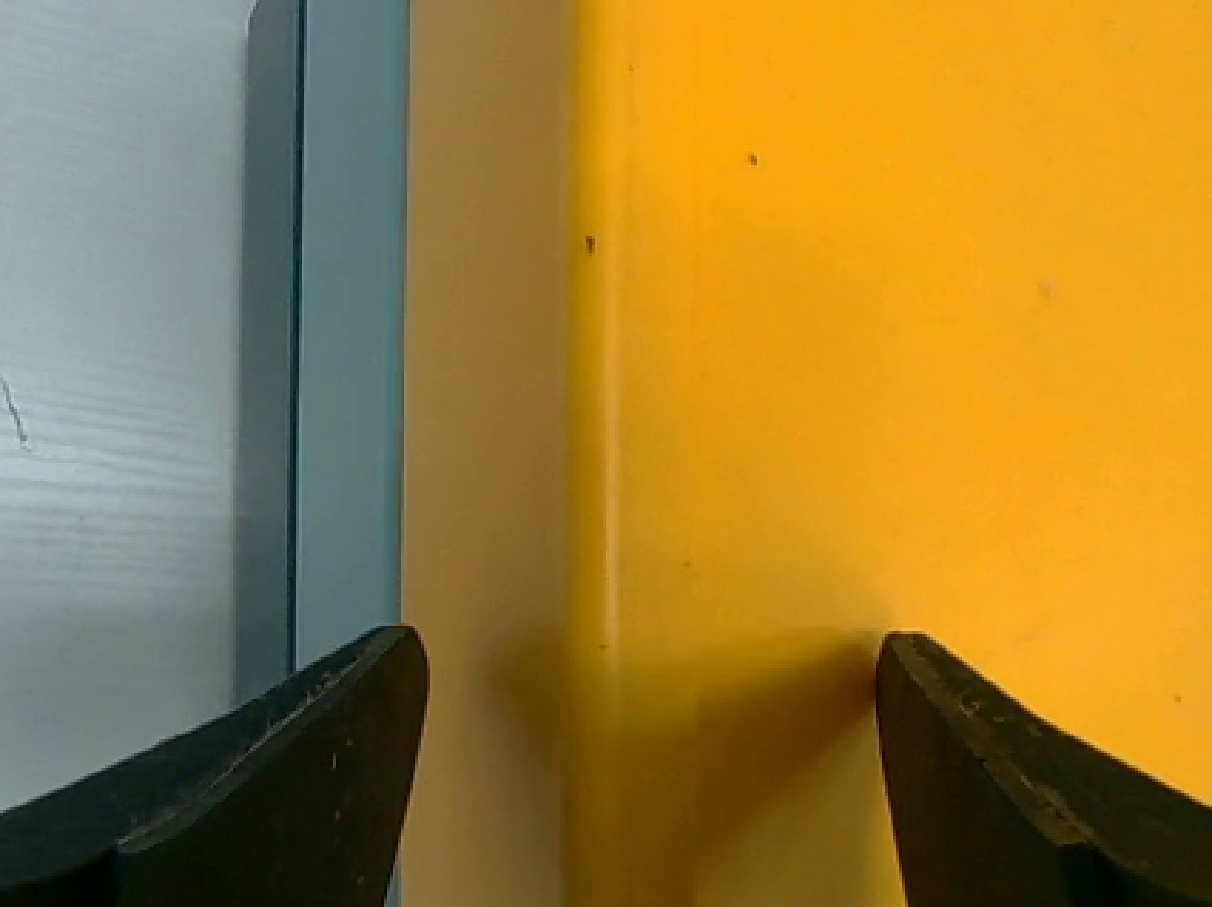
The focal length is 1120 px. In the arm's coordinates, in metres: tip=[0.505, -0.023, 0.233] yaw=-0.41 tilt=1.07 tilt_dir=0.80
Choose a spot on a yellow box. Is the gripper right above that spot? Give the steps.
Yellow box: pixel (880, 183)
Going straight down, the gripper lands at: (649, 654)
Error right in the image ≈ 0.024 m
Error up in the image ≈ 0.064 m
Image right, in the arm's axes = (cos(yaw), sin(yaw)) = (cos(-0.41), sin(-0.41)) = (0.917, -0.399)
Image up, in the arm's axes = (-sin(yaw), cos(yaw)) = (0.399, 0.917)
Move = error right · image right + error up · image up = 0.024 · (0.917, -0.399) + 0.064 · (0.399, 0.917) = (0.048, 0.049) m
Goal = tip + move = (0.505, -0.023) + (0.048, 0.049) = (0.553, 0.026) m
Distance to move = √(0.048² + 0.049²) = 0.069 m
Lined up (within 0.02 m)? 0.069 ≥ 0.02, so no
